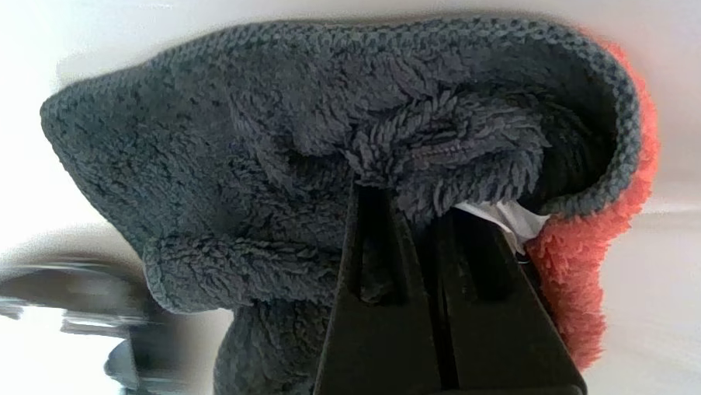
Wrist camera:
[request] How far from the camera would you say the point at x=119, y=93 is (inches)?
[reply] 5.2in.
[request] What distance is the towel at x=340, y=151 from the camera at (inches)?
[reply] 5.0in.
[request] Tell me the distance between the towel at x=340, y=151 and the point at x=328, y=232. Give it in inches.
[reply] 0.9in.
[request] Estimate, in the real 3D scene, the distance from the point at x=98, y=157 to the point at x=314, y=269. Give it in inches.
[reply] 2.6in.
